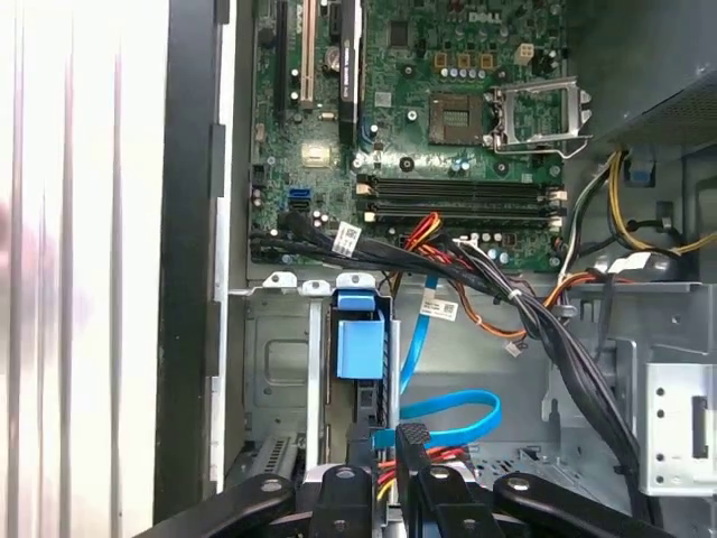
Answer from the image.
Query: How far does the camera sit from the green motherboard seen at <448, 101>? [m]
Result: 0.348 meters
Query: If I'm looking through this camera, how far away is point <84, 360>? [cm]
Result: 35.3 centimeters
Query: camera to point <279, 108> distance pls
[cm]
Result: 33.9 centimeters
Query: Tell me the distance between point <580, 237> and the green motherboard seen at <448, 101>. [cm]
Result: 15.0 centimeters
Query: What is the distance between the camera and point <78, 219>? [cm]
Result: 35.4 centimeters
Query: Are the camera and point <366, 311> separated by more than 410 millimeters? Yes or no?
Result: No
